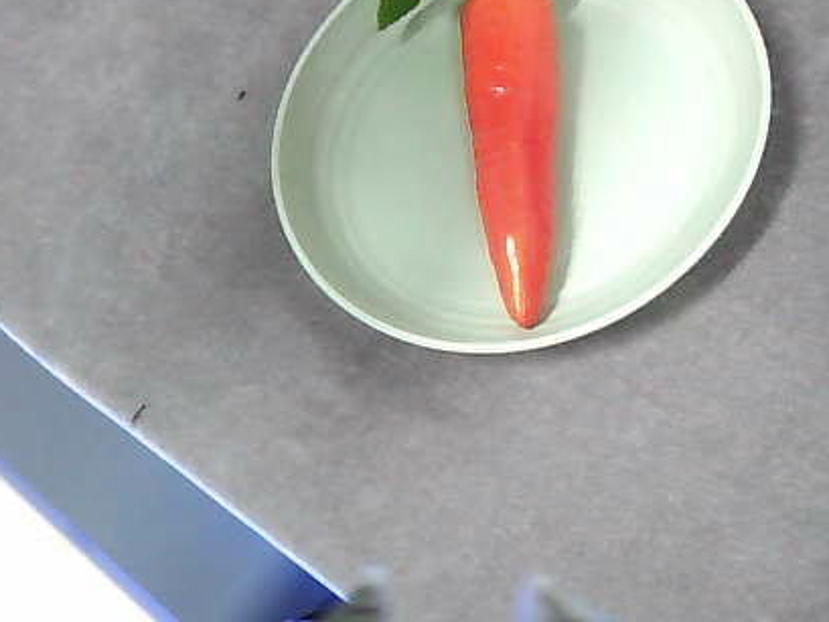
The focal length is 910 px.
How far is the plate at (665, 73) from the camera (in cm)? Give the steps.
Real size ~ 19.7 cm
Edge pixels: (272, 146), (763, 146)
Apparent size = 763 - 272 = 491 px
Depth = focal length * real size / apparent size = 910 * 19.7 / 491 = 36.5 cm
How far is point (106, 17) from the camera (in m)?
0.47
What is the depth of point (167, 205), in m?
0.42
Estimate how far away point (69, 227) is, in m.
0.43
